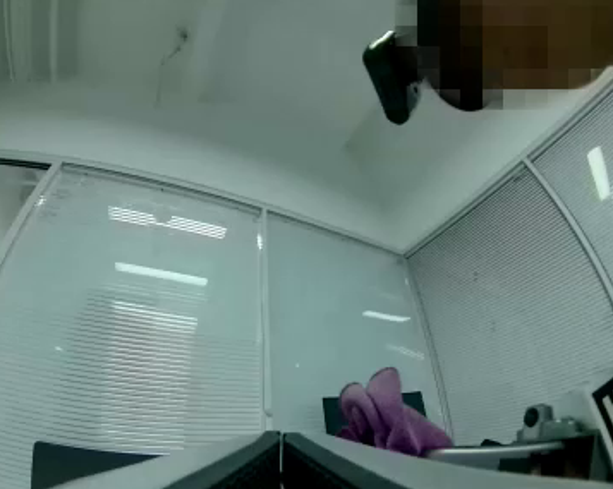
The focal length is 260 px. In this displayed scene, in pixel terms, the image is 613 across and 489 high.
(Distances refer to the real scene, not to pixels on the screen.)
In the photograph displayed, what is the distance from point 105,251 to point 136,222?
0.237 meters

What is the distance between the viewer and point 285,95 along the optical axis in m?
2.507

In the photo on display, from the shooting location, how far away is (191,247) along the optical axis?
125.9cm

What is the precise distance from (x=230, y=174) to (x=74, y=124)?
116.9cm

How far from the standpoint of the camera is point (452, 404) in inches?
56.24

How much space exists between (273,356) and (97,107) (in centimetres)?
219.2

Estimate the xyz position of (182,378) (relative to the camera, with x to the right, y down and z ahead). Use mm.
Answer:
(-483, 507, 842)

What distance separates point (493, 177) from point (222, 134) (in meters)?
2.001

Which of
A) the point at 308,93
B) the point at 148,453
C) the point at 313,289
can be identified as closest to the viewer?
the point at 148,453

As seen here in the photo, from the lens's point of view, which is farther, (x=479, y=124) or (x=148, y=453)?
(x=479, y=124)

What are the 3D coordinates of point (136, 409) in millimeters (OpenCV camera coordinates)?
(-613, 566, 681)

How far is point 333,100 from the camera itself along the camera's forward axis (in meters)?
2.678

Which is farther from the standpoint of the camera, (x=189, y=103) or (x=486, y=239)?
(x=189, y=103)

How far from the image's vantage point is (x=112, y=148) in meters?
1.388

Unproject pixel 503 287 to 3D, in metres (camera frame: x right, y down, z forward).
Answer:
(1.252, 0.209, 1.439)

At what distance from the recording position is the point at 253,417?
2.865 feet

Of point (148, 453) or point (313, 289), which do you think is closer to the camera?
point (148, 453)

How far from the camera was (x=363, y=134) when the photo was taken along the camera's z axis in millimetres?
3074

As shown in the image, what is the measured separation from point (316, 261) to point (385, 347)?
695mm

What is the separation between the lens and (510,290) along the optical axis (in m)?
1.393

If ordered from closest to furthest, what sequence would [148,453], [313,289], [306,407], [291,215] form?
1. [148,453]
2. [306,407]
3. [313,289]
4. [291,215]

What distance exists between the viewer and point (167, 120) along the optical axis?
71.46 inches

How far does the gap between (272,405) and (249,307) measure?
1.565ft
